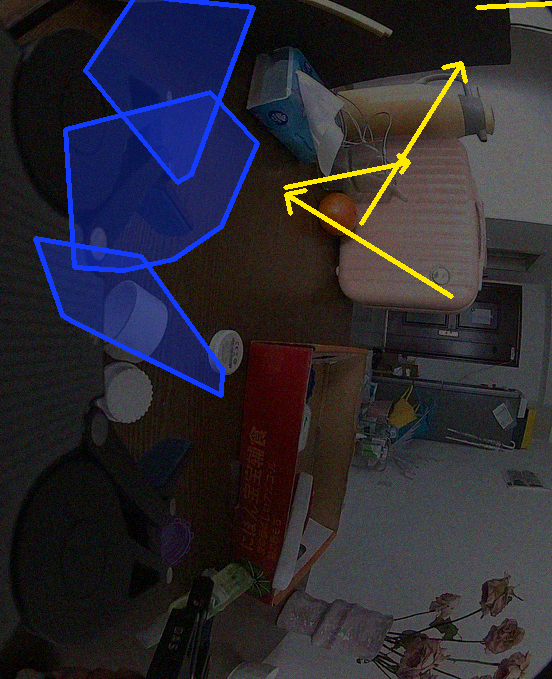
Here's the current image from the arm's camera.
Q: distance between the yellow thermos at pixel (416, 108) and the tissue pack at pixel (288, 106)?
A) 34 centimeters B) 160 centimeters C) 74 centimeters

A)

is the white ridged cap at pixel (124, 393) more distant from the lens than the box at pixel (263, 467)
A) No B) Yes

A)

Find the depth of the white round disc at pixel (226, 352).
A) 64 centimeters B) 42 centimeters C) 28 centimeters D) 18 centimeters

C)

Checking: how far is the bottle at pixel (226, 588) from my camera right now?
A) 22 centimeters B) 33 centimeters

A)

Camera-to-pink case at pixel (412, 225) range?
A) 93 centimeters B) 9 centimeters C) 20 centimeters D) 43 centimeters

D)

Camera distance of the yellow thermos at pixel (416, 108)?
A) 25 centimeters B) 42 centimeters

B)

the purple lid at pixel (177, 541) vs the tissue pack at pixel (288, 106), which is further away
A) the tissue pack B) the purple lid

A)

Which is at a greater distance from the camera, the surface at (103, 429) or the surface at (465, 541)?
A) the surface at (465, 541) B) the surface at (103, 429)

A)

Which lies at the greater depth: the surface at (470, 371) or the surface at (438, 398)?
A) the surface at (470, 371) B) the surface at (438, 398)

A)

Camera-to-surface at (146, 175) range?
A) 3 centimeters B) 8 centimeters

B)

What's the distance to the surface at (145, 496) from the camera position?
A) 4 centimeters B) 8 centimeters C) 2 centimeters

B)

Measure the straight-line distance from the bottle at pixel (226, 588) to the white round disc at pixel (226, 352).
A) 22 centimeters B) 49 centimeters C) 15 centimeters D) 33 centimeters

A)

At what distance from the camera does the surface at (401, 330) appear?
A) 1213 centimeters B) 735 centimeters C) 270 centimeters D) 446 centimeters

D)

